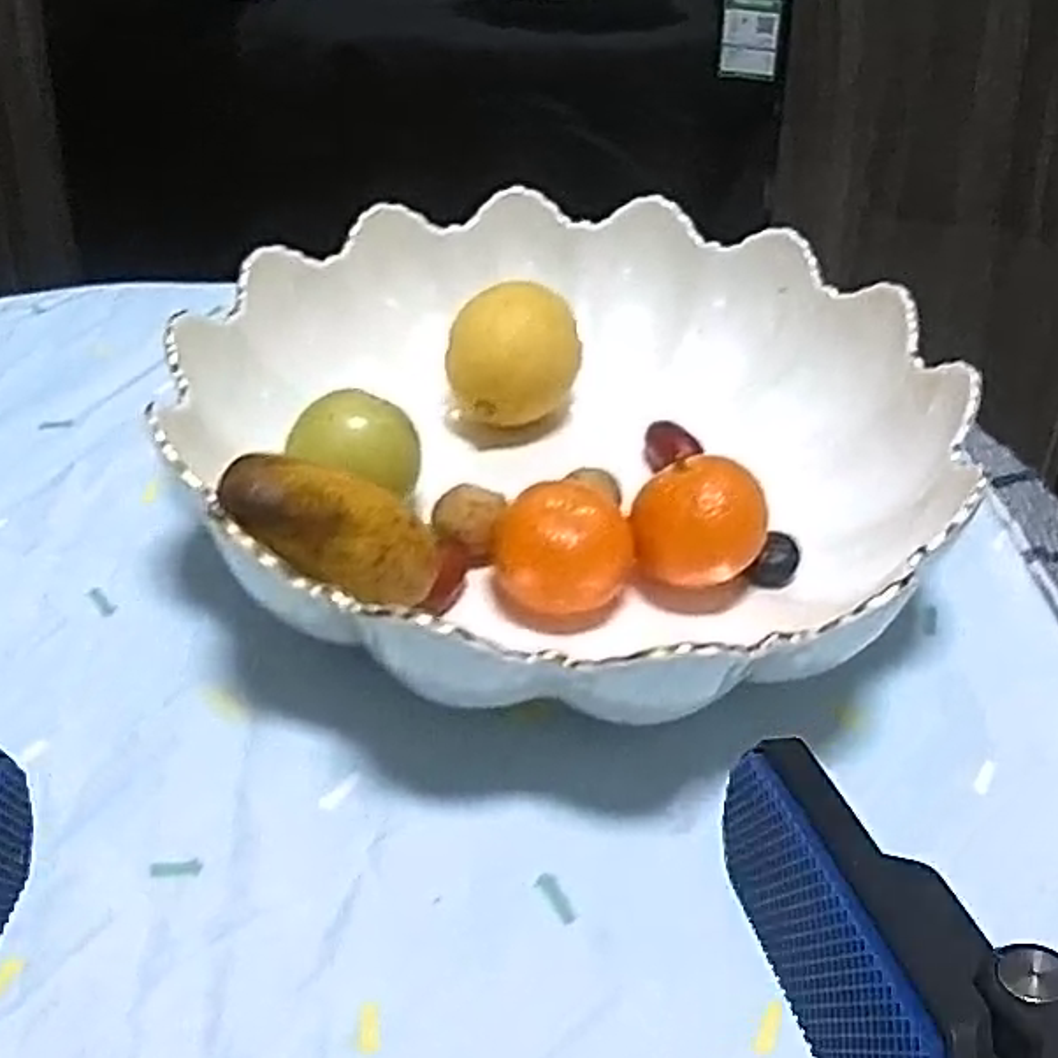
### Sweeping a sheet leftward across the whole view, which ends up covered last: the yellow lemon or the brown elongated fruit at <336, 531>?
the brown elongated fruit

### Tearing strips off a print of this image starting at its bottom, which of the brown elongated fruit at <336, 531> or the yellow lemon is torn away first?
the brown elongated fruit

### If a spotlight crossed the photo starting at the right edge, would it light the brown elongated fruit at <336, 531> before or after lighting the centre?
after

